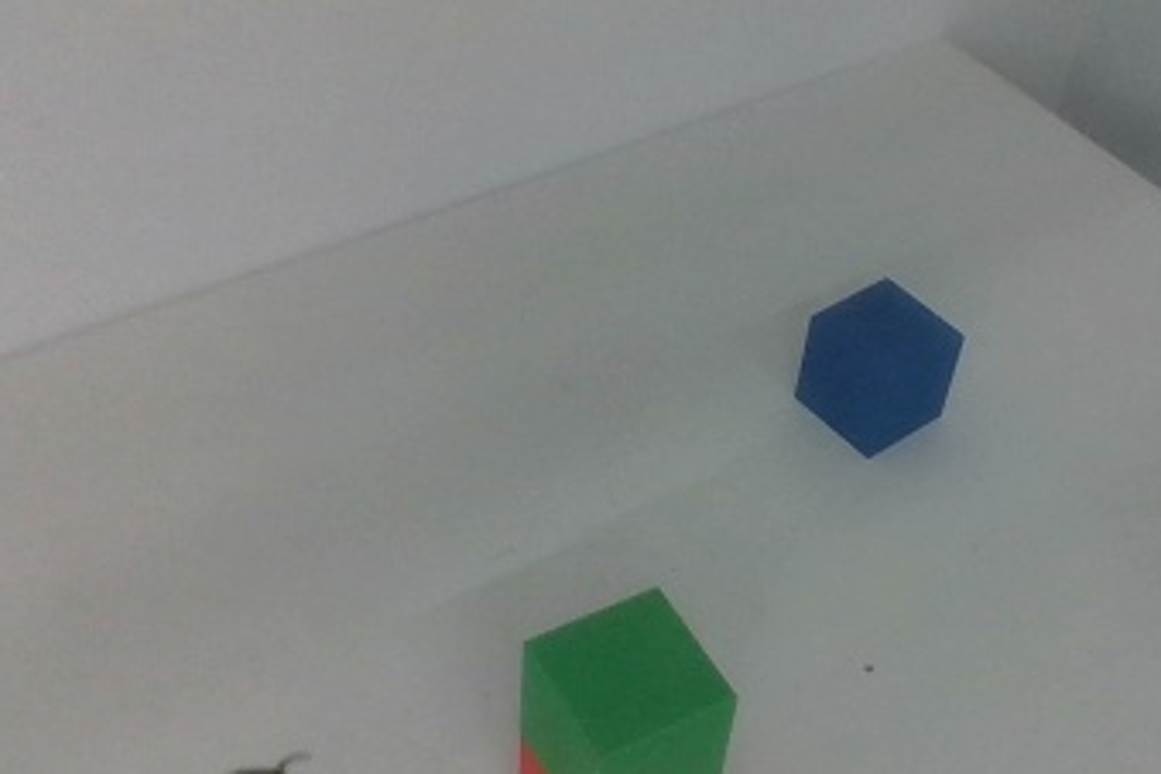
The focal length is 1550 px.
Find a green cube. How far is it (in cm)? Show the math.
Position in the image: (625, 690)
Opposite edges: (536, 756), (714, 667)
Apparent size = sqrt((714 - 536)**2 + (756 - 667)**2) = 199 px
Real size ~ 6.6 cm
Depth = focal length * real size / apparent size = 1550 * 6.6 / 199 = 51.4 cm
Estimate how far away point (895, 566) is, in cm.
65.4
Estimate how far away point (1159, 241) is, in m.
0.827
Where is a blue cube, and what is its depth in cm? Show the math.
Position in the image: (885, 347)
Opposite edges: (818, 314), (938, 416)
Apparent size = sqrt((938 - 818)**2 + (416 - 314)**2) = 157 px
Real size ~ 7.3 cm
Depth = focal length * real size / apparent size = 1550 * 7.3 / 157 = 72.1 cm
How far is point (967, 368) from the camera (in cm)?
74.3
